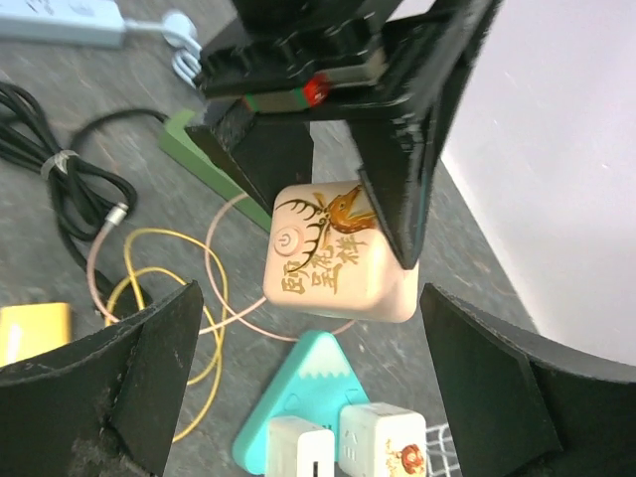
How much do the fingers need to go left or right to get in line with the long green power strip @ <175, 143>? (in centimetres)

14.0 cm left

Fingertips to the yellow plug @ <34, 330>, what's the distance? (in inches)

Around 9.4 in

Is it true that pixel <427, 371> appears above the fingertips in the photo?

No

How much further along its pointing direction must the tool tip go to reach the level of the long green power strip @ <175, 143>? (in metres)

Around 0.251 m

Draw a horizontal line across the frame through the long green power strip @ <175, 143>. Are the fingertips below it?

Yes

